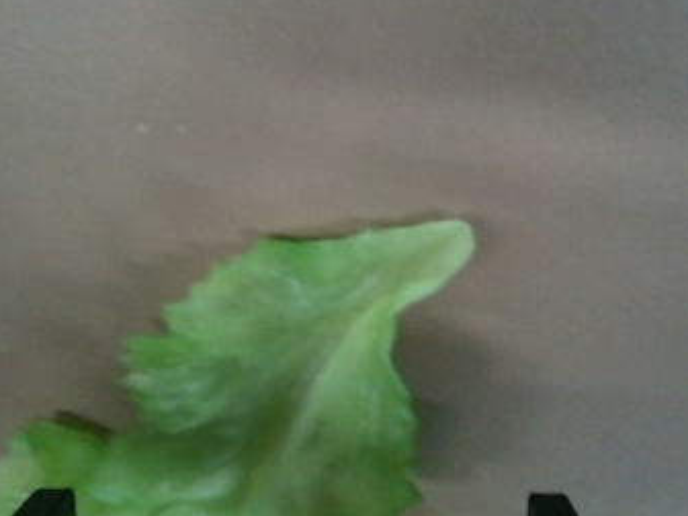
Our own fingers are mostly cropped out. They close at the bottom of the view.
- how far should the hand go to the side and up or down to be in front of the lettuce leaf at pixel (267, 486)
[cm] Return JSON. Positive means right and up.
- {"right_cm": -0.8, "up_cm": 0.7}
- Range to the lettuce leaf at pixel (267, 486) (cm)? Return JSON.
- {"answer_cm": 16.0}
